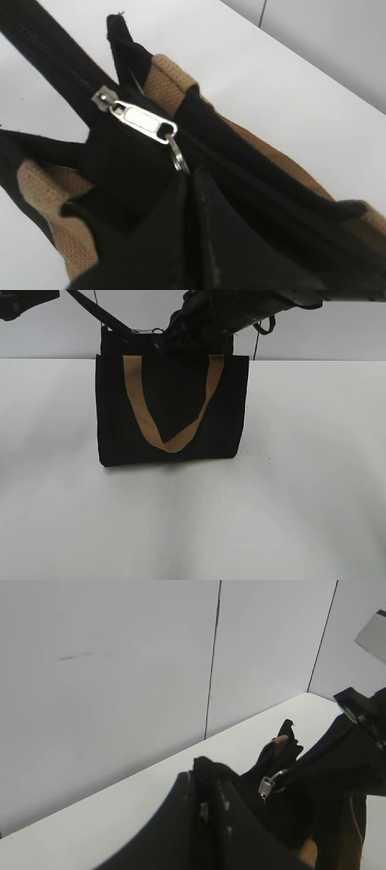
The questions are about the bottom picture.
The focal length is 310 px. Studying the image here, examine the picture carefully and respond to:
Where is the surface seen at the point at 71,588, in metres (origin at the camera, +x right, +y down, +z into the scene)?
(-0.145, -0.163, 0.370)

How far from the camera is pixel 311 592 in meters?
0.725

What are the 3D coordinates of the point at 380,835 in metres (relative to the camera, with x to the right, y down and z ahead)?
(0.279, 0.163, 0.471)

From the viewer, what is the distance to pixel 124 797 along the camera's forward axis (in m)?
0.507

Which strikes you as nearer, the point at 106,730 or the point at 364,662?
the point at 106,730

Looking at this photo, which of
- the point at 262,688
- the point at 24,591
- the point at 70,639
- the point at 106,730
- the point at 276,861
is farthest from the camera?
the point at 262,688

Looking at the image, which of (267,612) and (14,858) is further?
(267,612)

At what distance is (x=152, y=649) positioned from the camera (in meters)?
0.489

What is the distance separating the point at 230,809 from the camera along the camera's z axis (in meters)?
0.090

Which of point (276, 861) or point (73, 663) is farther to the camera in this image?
point (73, 663)

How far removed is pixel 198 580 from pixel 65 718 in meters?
0.295

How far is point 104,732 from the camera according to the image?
498mm

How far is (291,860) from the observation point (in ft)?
0.221

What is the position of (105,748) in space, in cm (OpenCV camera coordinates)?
(-14.3, 3.7, 51.3)

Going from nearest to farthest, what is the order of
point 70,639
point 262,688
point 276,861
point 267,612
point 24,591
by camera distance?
point 276,861
point 24,591
point 70,639
point 267,612
point 262,688

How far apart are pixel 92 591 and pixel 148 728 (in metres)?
0.248

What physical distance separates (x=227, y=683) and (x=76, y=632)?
1.138ft

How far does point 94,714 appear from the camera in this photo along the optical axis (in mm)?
470

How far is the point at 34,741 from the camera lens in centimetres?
42.5

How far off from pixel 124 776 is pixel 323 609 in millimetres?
647

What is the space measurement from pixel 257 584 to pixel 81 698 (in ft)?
1.295

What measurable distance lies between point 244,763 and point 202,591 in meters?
0.325

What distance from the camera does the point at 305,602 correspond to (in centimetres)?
72.8
